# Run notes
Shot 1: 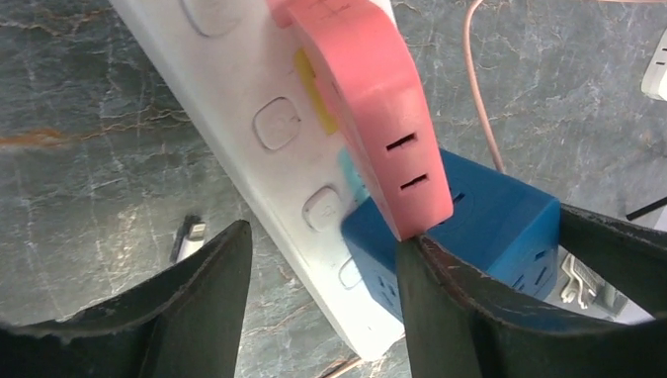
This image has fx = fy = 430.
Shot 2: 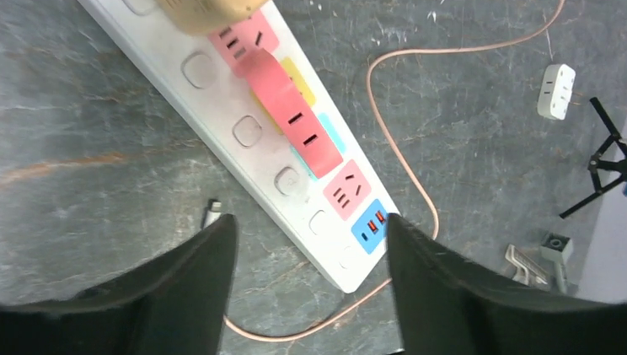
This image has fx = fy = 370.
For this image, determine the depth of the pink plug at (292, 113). About 16.2 cm.
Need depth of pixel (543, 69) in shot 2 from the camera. About 45.0 cm.
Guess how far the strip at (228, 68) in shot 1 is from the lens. About 12.1 cm.
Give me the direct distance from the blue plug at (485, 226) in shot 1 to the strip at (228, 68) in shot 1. About 10.1 cm.
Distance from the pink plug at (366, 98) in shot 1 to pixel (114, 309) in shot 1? About 6.4 cm.
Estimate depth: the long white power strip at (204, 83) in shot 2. About 18.9 cm.
